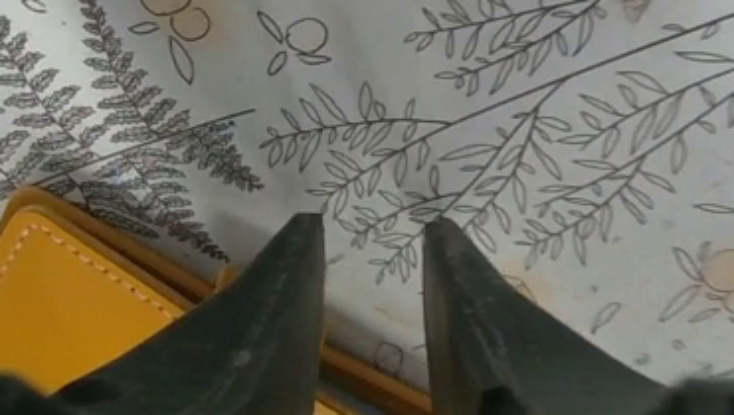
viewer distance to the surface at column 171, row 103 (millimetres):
150
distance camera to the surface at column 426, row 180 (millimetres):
151
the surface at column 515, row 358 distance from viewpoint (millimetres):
86
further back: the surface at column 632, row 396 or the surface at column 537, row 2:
surface at column 537, row 2
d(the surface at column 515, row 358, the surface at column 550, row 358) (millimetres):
4
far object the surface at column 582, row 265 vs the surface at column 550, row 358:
surface at column 582, row 265
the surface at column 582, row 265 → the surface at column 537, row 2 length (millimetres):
52
